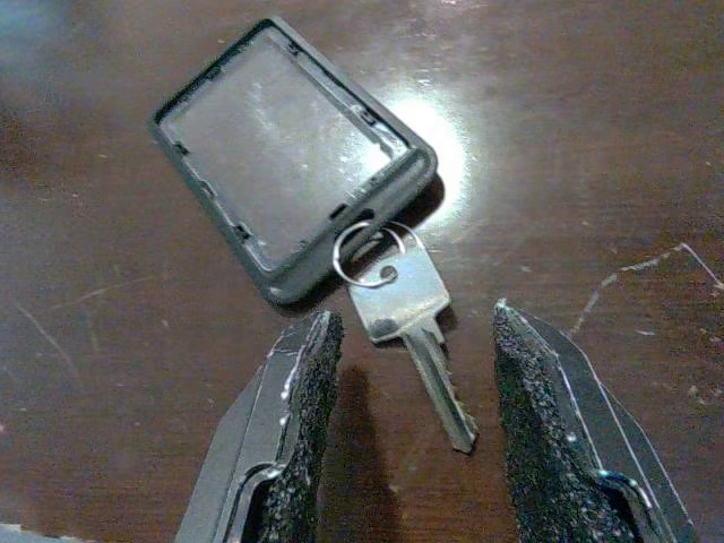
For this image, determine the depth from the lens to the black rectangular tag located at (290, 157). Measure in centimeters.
From the viewpoint of this photo, the black rectangular tag located at (290, 157) is 16.0 cm away.
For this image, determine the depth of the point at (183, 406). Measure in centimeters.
From the viewpoint of this photo, the point at (183, 406) is 14.0 cm away.
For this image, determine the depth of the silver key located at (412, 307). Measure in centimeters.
From the viewpoint of this photo, the silver key located at (412, 307) is 12.4 cm away.
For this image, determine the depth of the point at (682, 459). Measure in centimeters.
From the viewpoint of this photo, the point at (682, 459) is 10.0 cm away.
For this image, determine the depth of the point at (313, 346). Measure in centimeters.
From the viewpoint of this photo, the point at (313, 346) is 9.0 cm away.
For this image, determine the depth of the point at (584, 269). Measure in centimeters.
From the viewpoint of this photo, the point at (584, 269) is 12.1 cm away.
